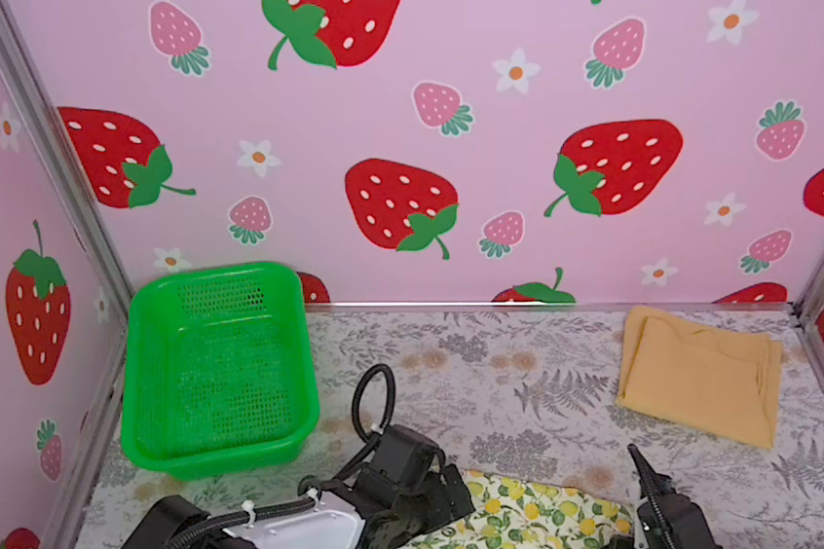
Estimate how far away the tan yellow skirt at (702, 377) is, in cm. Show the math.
Real size ≈ 25.3 cm
Edge pixels: (623, 355), (781, 399)
Size in the image = √((781 - 623)² + (399 - 355)²) = 164 px
Focal length ≈ 710 px
Depth = focal length · real size / size in the image = 710 · 25.3 / 164 = 109.5 cm
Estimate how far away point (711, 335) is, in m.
1.20
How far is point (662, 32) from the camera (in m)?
0.92
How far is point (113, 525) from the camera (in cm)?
98.2
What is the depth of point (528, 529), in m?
0.96
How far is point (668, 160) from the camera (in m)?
1.07
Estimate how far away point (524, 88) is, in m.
0.98
